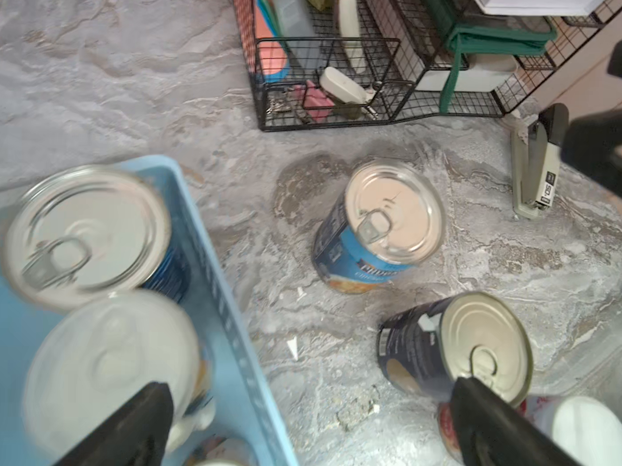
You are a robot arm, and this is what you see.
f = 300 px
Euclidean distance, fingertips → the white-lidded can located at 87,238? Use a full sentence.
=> The gap from the gripper tips to the white-lidded can located at 87,238 is around 15.6 centimeters.
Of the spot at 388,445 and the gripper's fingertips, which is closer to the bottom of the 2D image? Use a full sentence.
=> The spot at 388,445 is closer to the bottom edge than the gripper's fingertips.
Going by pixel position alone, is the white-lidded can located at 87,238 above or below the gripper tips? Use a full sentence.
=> The white-lidded can located at 87,238 appears above the gripper tips in the image.
